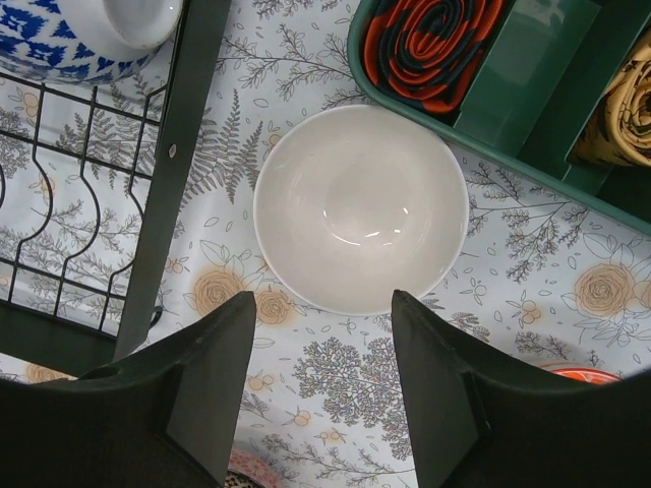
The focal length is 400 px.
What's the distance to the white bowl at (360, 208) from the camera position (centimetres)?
28.0

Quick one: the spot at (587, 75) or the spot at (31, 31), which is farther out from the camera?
spot at (587, 75)

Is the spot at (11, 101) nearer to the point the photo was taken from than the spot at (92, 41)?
Nope

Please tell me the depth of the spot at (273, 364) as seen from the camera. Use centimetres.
31.4

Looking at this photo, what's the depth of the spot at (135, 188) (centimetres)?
29.3

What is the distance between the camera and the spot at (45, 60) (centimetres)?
17.5

